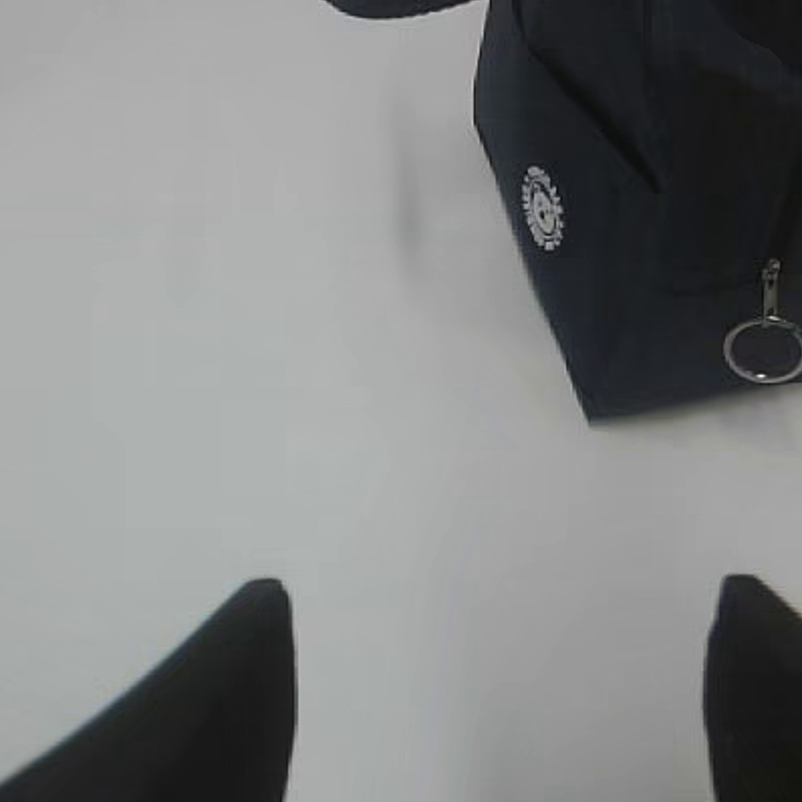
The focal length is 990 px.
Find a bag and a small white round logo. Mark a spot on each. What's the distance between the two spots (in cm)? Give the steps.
Bag: pixel (706, 107), depth: about 30.5 cm
Small white round logo: pixel (545, 212), depth: about 41.3 cm
Gap in the image plane: about 4.4 cm
Depth gap = 41.3 - 30.5 = 10.8 cm
Distance = sqrt(gap in the image plane^2 + depth gap^2) = sqrt(4.4^2 + 10.8^2) = 11.7 cm
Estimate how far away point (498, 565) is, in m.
0.386
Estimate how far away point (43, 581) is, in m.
0.387
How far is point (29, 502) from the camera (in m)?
0.408
